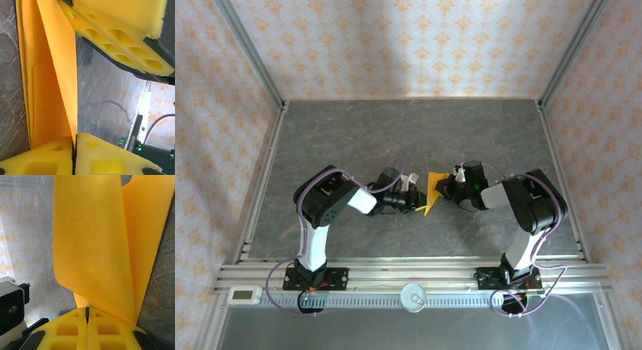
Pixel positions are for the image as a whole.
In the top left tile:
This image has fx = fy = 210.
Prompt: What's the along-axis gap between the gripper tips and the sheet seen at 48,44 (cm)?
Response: 0.7 cm.

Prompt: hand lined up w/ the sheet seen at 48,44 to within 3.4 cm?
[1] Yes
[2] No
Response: 2

